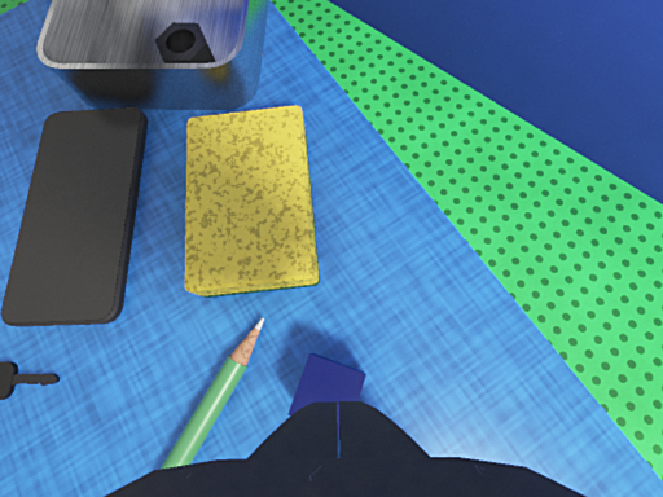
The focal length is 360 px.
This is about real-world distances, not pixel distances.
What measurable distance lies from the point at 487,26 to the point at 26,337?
48.7 centimetres

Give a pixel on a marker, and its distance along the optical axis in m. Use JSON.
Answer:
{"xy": [213, 403], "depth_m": 0.186}

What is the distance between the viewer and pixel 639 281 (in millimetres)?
207

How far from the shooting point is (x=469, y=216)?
0.731 ft

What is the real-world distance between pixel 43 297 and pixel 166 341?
7.8cm

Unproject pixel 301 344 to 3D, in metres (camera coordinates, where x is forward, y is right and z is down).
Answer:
(0.204, -0.017, 0.055)

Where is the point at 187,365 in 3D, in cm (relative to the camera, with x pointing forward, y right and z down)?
(20.4, -8.2, 6.7)

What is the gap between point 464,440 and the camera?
18.6cm

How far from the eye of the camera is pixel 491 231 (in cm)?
22.0

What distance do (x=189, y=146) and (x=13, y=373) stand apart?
6.45 inches

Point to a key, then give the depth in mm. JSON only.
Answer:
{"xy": [16, 378], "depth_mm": 204}

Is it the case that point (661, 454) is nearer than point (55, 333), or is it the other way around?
point (661, 454)

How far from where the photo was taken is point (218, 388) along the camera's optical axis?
7.39 inches

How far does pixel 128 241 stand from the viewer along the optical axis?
0.22 m

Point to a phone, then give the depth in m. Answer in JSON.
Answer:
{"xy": [78, 220], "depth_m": 0.224}

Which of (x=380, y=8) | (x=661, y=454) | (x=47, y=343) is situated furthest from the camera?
(x=380, y=8)

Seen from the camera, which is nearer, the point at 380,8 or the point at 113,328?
the point at 113,328

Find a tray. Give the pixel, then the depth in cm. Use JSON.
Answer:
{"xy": [135, 43], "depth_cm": 26.9}

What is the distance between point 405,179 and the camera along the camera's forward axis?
23.0 centimetres

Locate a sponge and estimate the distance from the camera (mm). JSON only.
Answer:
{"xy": [249, 203], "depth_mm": 203}

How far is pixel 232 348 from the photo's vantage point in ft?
0.67

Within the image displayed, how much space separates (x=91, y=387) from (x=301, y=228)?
0.490ft

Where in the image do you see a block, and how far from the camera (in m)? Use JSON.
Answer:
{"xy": [326, 383], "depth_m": 0.170}
